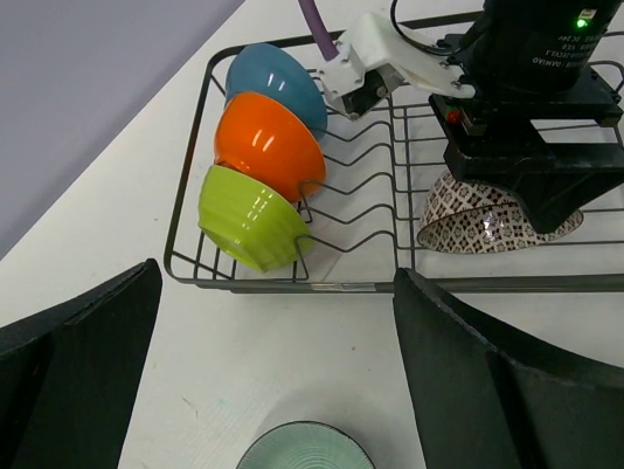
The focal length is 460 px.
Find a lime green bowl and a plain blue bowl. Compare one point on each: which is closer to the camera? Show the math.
Lime green bowl: pixel (247, 219), depth ≈ 36.4 cm
Plain blue bowl: pixel (263, 69), depth ≈ 41.8 cm
Compare the depths: 36.4 < 41.8
Closer: lime green bowl
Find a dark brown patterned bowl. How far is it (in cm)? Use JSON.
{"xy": [491, 212], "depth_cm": 35.5}
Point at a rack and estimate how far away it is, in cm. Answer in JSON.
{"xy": [385, 160], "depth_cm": 49.1}
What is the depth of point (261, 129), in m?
0.392
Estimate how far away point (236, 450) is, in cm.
39.5
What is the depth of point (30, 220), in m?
0.576
